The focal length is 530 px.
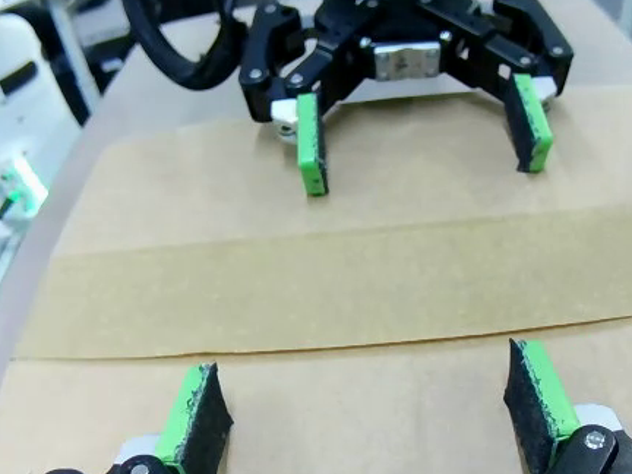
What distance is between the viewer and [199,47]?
1.951 feet

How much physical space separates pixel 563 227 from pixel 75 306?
0.18m

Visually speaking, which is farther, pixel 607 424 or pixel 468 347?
pixel 468 347

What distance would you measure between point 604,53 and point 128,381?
1.769 ft

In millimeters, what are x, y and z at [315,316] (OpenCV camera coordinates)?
(0, 24, 162)

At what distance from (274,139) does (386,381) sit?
5.44 inches

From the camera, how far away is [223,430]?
0.13m

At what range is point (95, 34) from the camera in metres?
1.88

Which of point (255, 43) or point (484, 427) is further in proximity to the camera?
point (255, 43)

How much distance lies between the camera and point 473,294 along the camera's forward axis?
15.8cm

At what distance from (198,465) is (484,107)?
20.2cm

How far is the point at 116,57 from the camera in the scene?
5.951 feet

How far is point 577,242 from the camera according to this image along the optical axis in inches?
6.62

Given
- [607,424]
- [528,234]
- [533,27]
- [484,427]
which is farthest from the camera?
[533,27]

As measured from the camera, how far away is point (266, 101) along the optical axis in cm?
22.3

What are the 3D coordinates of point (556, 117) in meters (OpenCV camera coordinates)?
(0.111, -0.056, 0.226)

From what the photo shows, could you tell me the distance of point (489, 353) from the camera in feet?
0.47

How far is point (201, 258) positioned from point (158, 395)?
5.5 cm

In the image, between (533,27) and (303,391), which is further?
(533,27)

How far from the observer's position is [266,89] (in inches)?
8.70

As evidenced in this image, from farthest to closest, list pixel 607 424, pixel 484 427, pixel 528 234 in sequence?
pixel 528 234
pixel 484 427
pixel 607 424

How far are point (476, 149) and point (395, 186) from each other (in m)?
0.04

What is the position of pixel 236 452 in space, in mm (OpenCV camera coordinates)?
(-22, 57, 134)
